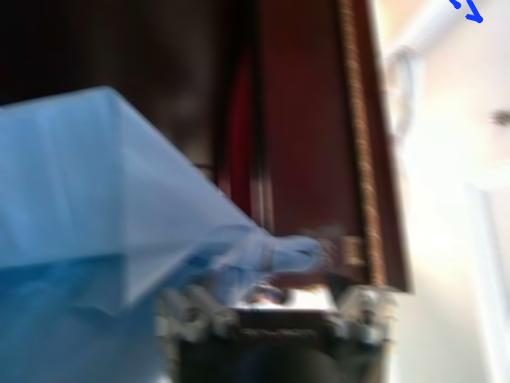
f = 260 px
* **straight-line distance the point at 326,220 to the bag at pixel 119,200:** 8.8 inches
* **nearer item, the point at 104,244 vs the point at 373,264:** the point at 104,244
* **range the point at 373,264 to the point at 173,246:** 8.8 inches
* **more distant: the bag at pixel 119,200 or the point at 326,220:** the point at 326,220
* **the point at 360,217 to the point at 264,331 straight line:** 9.0 inches
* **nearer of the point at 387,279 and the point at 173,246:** the point at 173,246
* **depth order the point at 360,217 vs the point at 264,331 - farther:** the point at 360,217
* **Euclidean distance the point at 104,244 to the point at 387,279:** 11.8 inches
